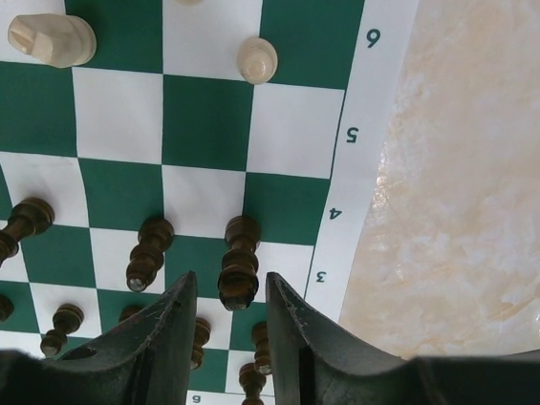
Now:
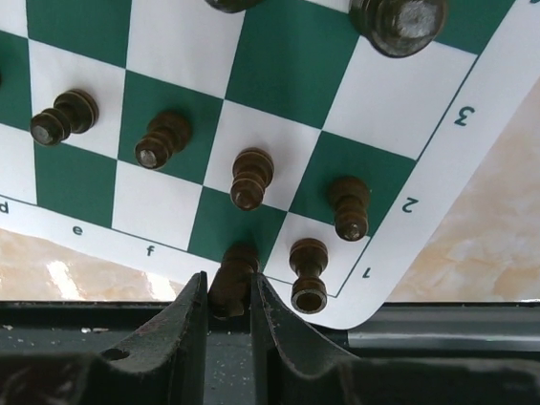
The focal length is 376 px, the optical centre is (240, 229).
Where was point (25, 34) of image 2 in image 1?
[26, 280]
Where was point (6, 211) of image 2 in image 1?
hidden
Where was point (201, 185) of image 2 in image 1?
hidden
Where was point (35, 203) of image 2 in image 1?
hidden
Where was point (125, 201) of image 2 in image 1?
hidden
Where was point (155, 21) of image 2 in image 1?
[109, 261]
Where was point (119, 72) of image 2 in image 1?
[93, 290]
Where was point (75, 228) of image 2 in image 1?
hidden
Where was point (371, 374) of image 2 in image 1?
on the gripper
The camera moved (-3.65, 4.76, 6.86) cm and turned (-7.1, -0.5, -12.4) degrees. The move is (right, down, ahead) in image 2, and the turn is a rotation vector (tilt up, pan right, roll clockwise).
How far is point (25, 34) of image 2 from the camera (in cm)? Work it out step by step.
In image 1: (26, 280)
Lens distortion: small
Without the rotation = (26, 280) rotated by (7.1, 0.5, 12.4) degrees = (30, 187)
Disparity in y = 187 - 34 = 153 px
Pixels from centre = 187 - 229 = -42 px
Depth = (focal length × move down - pixels from centre × move ahead) / disparity = (376 × 4.76 - (-42) × 6.86) / 153 = (1789.76 - (-288.12)) / 153 = 2077.88 / 153 = 13.6 cm
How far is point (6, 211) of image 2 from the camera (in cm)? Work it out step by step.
In image 1: hidden, so can't triangulate
Depth ≈ 18.1 cm
